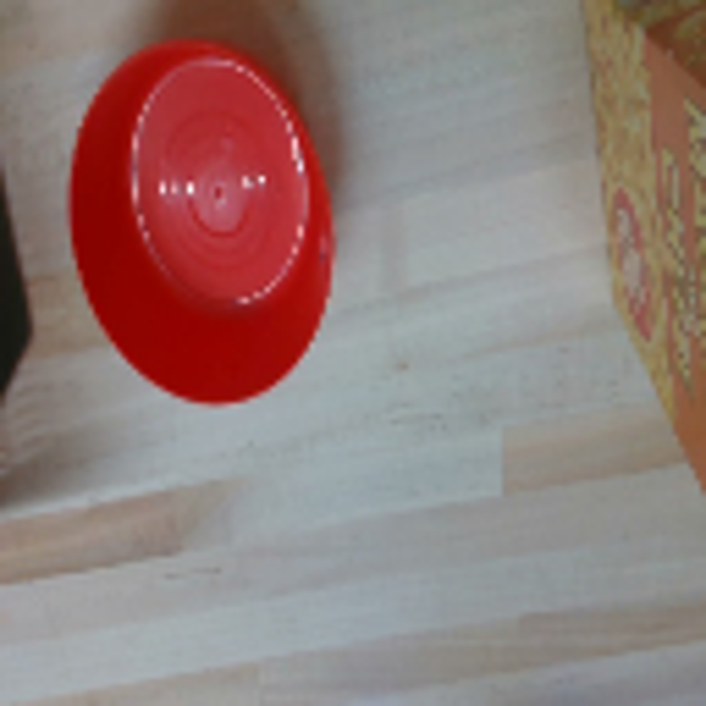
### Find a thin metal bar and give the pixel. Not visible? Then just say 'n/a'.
n/a

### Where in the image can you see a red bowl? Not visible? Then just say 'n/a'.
(201,223)

